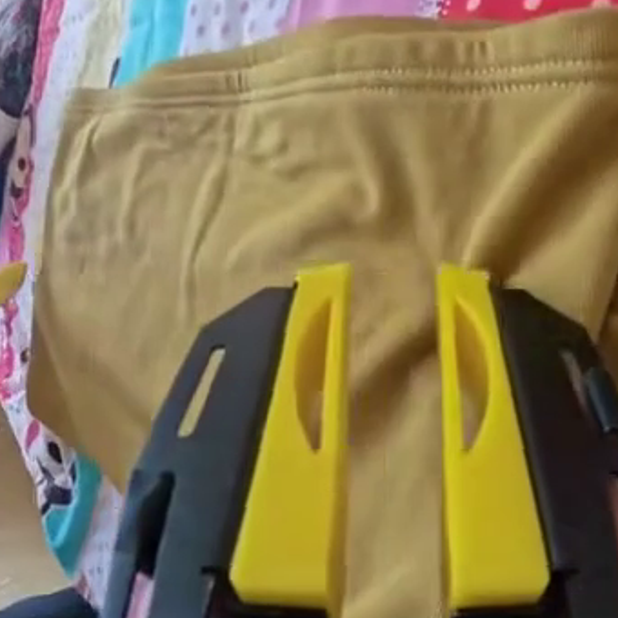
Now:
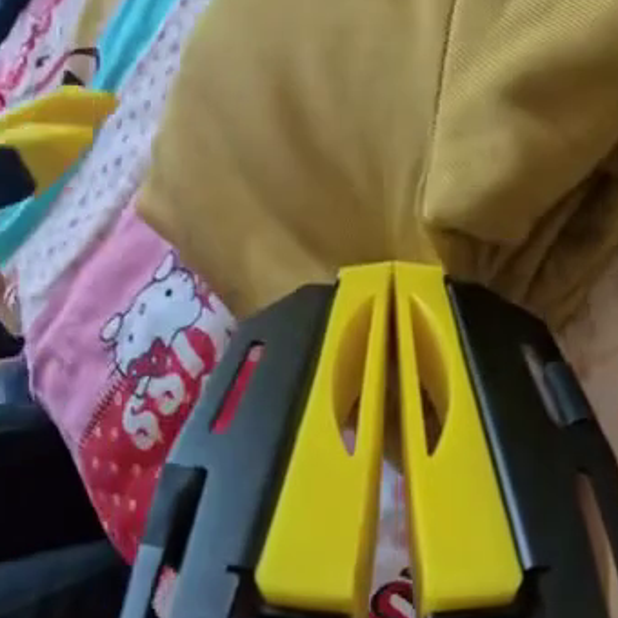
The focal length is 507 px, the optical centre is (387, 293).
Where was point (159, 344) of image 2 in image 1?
out of view
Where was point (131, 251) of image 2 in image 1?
hidden
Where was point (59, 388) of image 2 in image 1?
out of view
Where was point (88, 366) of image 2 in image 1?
out of view
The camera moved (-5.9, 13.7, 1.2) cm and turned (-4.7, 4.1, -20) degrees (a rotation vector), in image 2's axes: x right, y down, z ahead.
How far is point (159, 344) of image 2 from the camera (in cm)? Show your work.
In image 1: out of view, so can't triangulate
Estimated depth ≈ 26.4 cm
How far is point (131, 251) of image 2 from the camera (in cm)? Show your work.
In image 1: hidden, so can't triangulate
Estimated depth ≈ 29.1 cm
